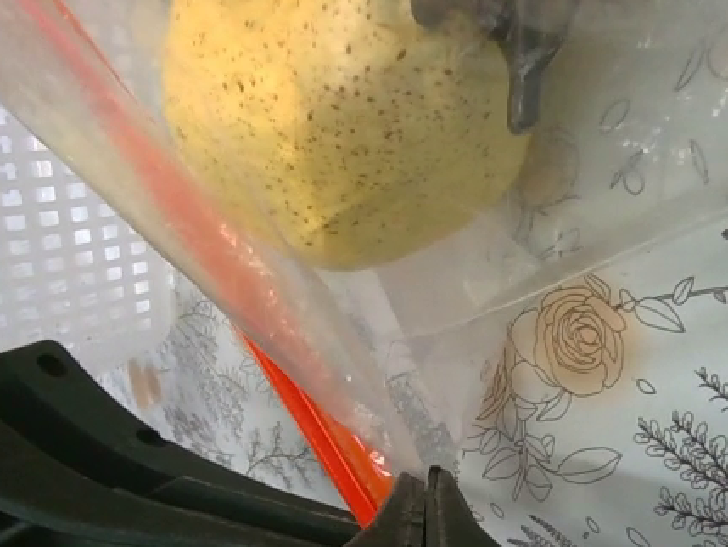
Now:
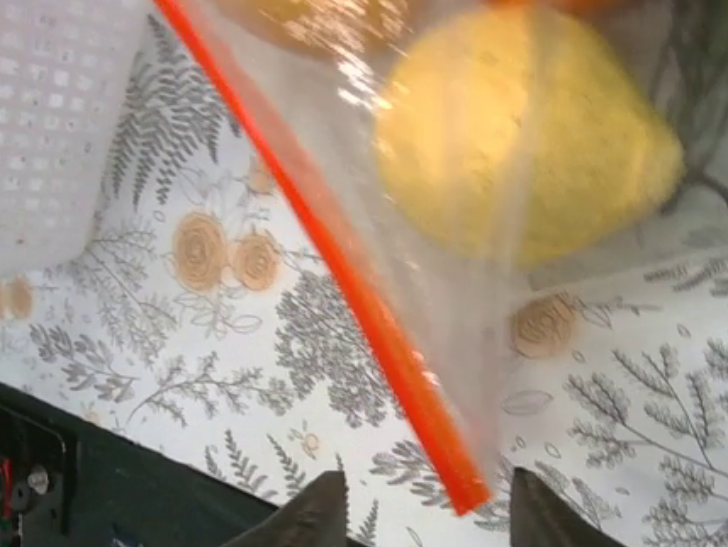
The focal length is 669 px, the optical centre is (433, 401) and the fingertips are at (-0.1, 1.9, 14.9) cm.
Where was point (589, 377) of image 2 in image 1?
[669, 420]
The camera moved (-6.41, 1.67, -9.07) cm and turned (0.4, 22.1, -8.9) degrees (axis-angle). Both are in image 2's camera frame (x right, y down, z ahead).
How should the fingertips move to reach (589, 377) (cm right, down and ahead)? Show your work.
In image 1: (669, 420)
Lens distortion: small
Corrected for the turn = (669, 420) rotated by (-0.4, -22.1, 8.9) degrees = (397, 438)
Parallax in x = 397 - 589 = -192 px
Pixels from centre = 397 - 433 = -36 px
Depth = (focal length * move right - pixels from centre * move ahead) / parallax = (669 * (-6.41) - (-36) * (-9.07)) / (-192) = (-4288.29 - 326.52) / (-192) = -4614.81 / (-192) = 24.0 cm
Right of the camera = (x - centre x) * depth / focal length = (589 - 433) * 24.0 / 669 = 5.6 cm
Down from the camera = (y - centre y) * depth / focal length = (377 - 401) * 24.0 / 669 = -0.9 cm
From the fingertips = (right, down, depth) - fingertips = (5.6, -0.9, 24.0) - (-0.1, 1.9, 14.9) = (5.7, -2.8, 9.1) cm
Between the fingers? no
